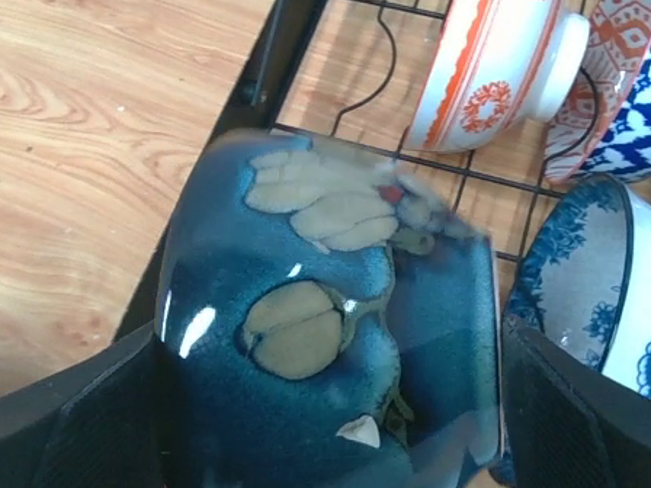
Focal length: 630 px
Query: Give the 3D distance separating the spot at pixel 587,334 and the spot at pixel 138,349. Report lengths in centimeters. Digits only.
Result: 19.8
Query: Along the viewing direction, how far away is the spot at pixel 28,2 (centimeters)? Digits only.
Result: 41.0
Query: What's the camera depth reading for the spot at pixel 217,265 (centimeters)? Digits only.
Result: 11.4
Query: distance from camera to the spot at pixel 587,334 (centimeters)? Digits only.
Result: 25.4
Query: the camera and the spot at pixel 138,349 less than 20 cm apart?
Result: yes
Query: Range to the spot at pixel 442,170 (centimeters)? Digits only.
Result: 32.9
